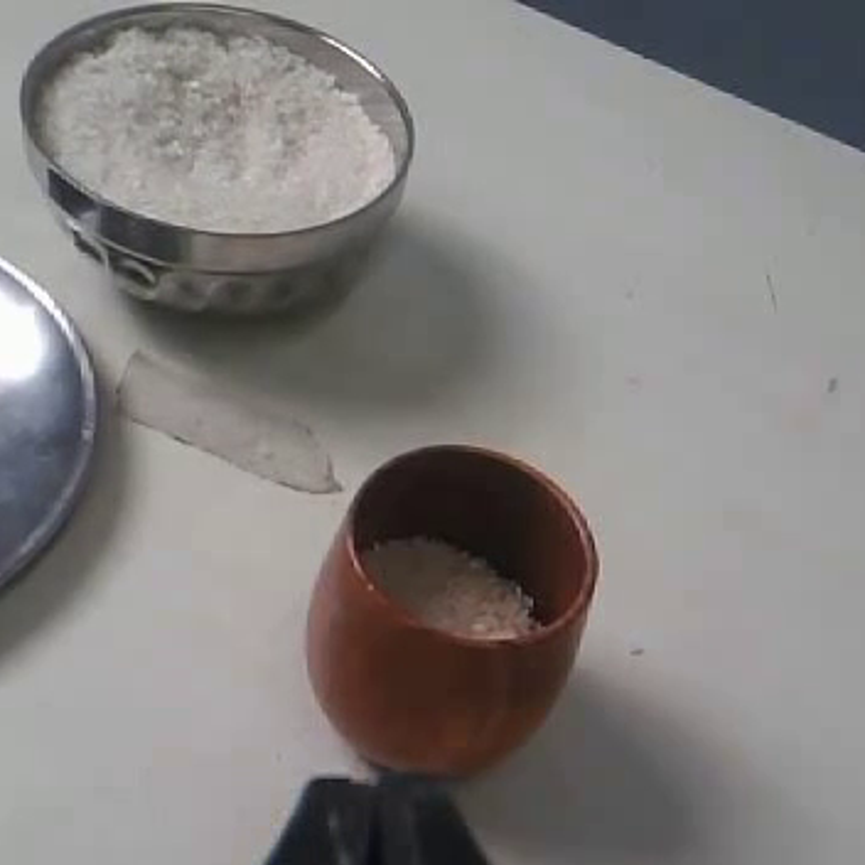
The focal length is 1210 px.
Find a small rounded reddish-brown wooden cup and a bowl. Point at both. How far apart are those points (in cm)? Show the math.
Small rounded reddish-brown wooden cup: pixel (428, 701), depth ~ 30.4 cm
Bowl: pixel (183, 269), depth ~ 40.0 cm
Gap across the image ~ 15.1 cm
Depth gap = 40.0 - 30.4 = 9.6 cm
Distance = sqrt(gap across the image**2 + depth gap**2) = sqrt(15.1**2 + 9.6**2) = 17.9 cm
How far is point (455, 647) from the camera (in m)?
0.290
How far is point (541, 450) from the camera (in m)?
0.440
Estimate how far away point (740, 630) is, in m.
0.402
